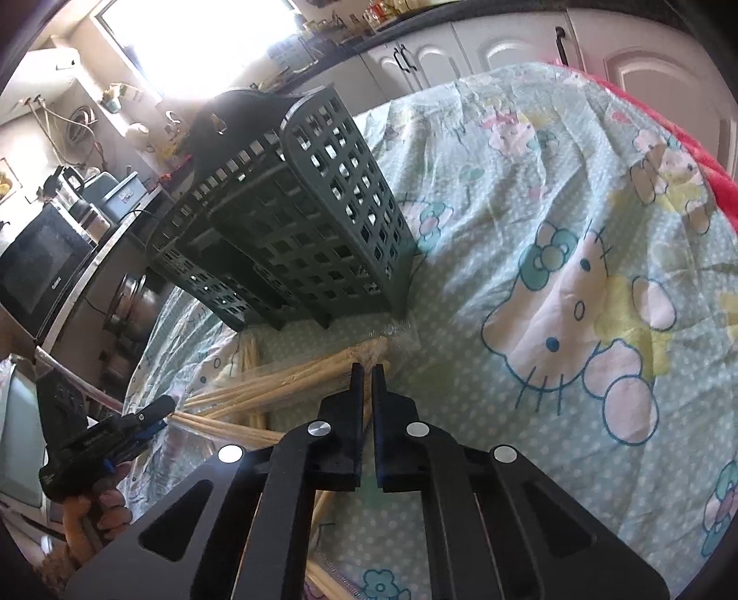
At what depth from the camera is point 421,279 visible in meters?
0.17

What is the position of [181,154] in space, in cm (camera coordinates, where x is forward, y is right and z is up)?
(138.7, -122.7, 98.7)

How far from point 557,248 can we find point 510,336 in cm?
6.1

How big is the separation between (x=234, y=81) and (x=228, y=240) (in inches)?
79.39

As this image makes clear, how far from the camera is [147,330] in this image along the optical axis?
2.562 feet

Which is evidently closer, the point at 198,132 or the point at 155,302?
the point at 198,132

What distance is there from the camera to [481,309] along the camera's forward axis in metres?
0.14

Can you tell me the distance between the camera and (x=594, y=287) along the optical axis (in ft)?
0.35

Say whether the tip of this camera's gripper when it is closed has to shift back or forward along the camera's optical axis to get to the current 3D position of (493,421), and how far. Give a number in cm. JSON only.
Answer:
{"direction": "back", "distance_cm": 2.3}

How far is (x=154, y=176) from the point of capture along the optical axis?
4.149 ft

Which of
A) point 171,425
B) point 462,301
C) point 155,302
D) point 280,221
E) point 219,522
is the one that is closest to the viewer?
point 219,522

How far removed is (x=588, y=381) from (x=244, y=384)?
202 mm

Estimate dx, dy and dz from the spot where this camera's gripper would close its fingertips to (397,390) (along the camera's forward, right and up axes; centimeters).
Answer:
(0.9, 1.5, -0.7)

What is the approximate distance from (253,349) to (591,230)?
0.798 feet

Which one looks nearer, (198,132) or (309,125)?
(309,125)

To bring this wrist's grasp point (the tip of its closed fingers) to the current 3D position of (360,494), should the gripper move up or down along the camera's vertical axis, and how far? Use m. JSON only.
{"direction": "down", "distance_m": 0.055}

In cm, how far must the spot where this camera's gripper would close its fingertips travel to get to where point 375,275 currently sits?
5.1

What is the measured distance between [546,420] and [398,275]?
0.11m

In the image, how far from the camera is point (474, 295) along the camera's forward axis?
0.15m

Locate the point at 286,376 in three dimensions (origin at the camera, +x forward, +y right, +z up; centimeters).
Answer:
(16.6, -5.0, -4.5)

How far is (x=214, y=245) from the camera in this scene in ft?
0.48

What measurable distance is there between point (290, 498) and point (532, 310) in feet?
0.42

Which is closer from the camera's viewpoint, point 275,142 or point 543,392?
point 543,392

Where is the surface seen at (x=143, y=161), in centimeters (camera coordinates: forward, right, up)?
(118.2, -139.3, 88.3)

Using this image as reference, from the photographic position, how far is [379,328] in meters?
0.17

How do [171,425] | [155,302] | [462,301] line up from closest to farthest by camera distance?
[462,301] < [171,425] < [155,302]

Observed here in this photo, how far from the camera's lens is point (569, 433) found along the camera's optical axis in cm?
8.5
